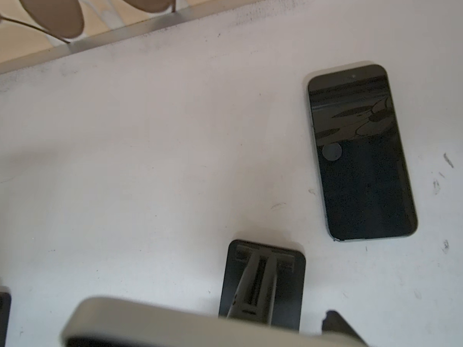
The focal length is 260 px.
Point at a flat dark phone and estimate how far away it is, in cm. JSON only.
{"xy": [361, 154], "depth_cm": 23.3}
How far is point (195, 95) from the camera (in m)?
0.288
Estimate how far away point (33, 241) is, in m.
0.297
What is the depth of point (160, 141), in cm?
28.6
